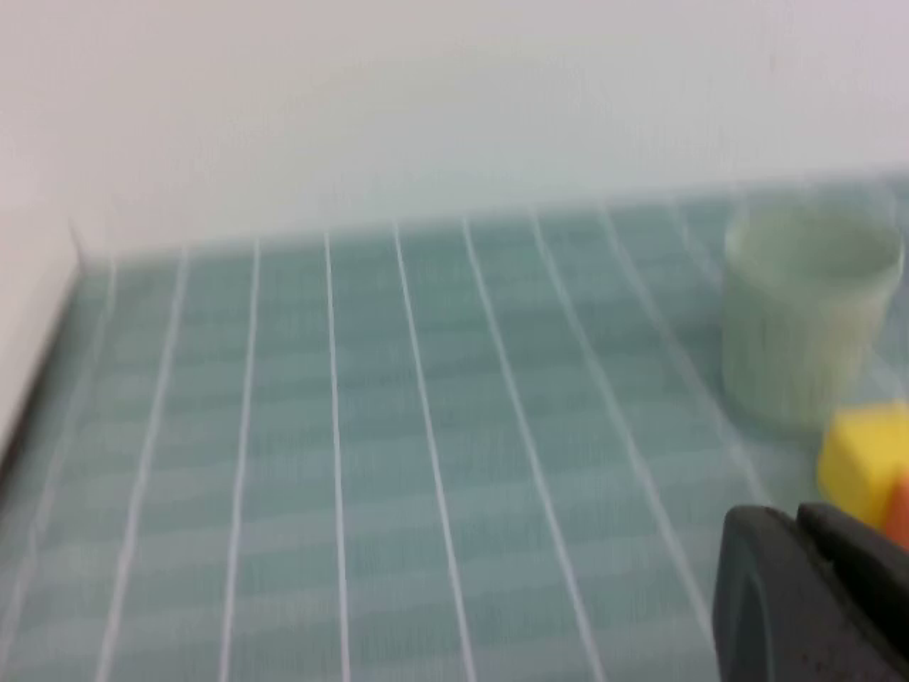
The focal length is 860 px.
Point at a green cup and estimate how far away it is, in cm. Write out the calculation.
Position in the image: (813, 273)
Endpoints: (806, 428), (816, 210)
Size in pixels = √((816 − 806)² + (428 − 210)²) = 218 px
Actual size ≈ 11.1 cm
Depth = focal length × actual size / size in pixels = 860 × 11.1 / 218 = 43.8 cm
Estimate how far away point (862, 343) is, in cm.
41.5
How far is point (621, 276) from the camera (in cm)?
58.1
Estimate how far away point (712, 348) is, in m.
0.51
